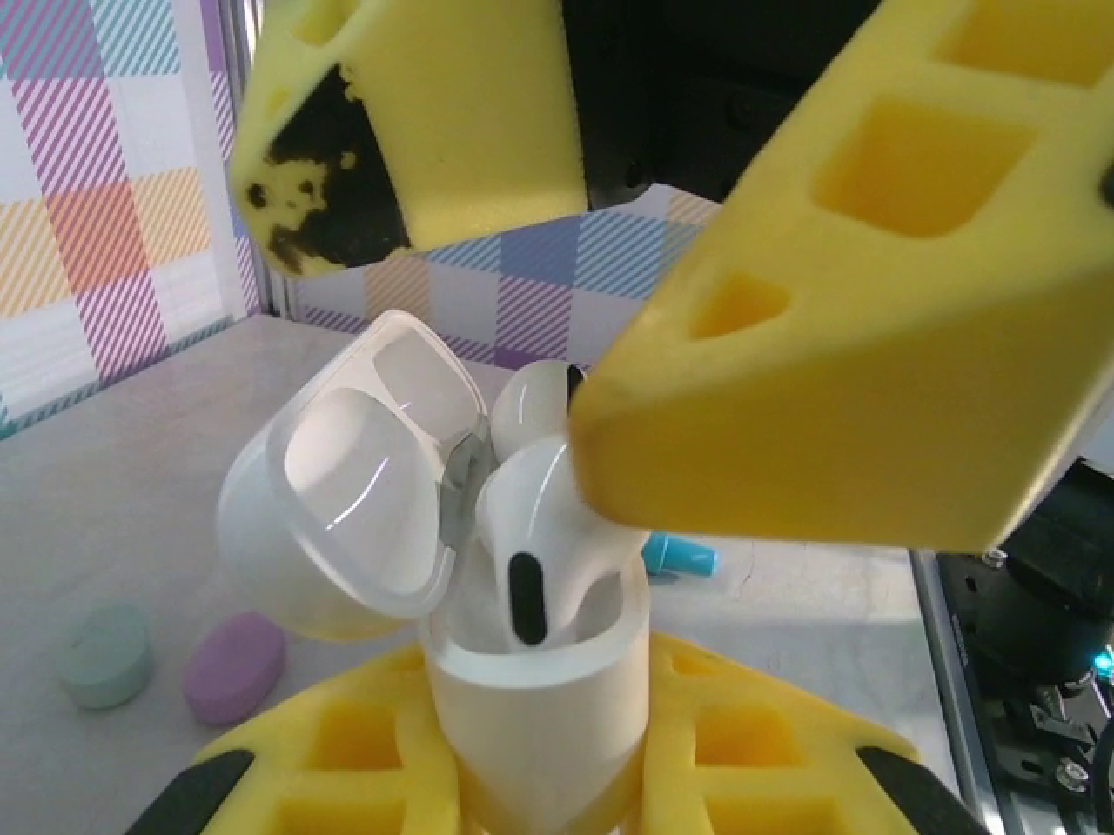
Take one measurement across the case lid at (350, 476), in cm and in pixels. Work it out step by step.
Physical span ≈ 2.2 cm
Opposite edges: (283, 409), (448, 574)
Span in pixels = √((448 − 283)² + (574 − 409)²) = 233 px
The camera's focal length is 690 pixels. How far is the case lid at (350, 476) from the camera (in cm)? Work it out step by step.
Depth = focal length × physical span / span in pixels = 690 × 2.2 / 233 = 6.5 cm
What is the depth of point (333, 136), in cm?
8.3
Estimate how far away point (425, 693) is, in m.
0.070
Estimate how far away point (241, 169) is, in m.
0.078
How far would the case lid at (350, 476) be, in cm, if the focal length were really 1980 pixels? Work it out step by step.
Depth = focal length × physical span / span in pixels = 1980 × 2.2 / 233 = 18.7 cm
